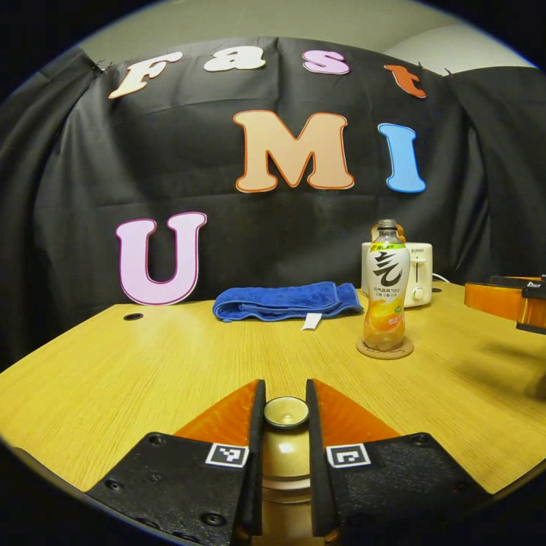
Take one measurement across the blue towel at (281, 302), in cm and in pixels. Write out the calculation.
Physical size ≈ 34.5 cm
Edges: (213, 307), (357, 297)
Size in the image = √((357 − 213)² + (307 − 297)²) = 144 px
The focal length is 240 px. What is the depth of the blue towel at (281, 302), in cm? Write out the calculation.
Distance = focal length × physical size / size in the image = 240 × 34.5 / 144 = 57.5 cm
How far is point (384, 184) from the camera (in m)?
0.709
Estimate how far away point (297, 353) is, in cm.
34.0
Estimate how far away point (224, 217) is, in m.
0.671
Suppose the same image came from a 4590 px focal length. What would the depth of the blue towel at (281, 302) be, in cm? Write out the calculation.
Distance = focal length × physical size / size in the image = 4590 × 34.5 / 144 = 1099.7 cm
